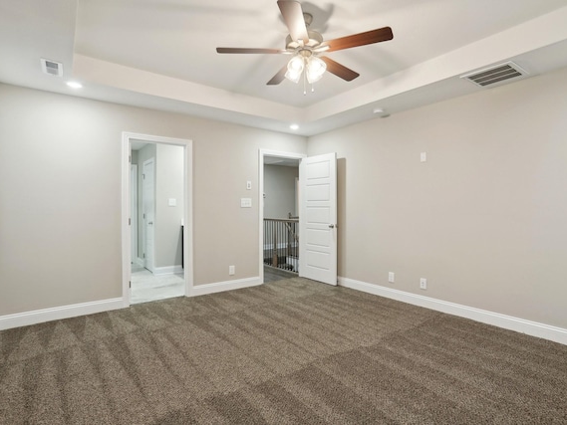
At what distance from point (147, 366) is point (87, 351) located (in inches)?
26.8

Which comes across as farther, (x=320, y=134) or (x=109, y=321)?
(x=320, y=134)

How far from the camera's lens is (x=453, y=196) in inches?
141

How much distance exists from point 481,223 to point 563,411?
1900mm

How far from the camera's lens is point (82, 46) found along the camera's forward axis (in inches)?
117

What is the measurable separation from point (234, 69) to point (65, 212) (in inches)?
97.5

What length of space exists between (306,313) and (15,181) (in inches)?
135

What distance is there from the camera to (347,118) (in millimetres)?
4485

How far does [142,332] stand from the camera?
3.13 metres

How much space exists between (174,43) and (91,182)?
1.90 metres

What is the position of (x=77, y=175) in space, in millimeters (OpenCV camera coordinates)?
(-2341, -419, 3619)

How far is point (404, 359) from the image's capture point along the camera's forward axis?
2.52 metres

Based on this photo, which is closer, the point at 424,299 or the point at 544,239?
the point at 544,239

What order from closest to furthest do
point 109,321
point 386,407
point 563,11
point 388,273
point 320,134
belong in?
point 386,407, point 563,11, point 109,321, point 388,273, point 320,134

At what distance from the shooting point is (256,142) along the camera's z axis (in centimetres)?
500

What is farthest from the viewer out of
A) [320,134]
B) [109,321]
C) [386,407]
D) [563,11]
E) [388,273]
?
[320,134]

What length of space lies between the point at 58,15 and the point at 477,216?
161 inches

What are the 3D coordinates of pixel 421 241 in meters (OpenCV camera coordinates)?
(1.75, 0.37, 3.91)

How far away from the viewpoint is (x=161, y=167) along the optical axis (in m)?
5.85

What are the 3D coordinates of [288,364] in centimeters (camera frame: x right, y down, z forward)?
(4, 121, 248)

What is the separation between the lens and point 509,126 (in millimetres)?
3112

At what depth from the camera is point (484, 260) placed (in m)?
3.32

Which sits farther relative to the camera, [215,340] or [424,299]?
[424,299]
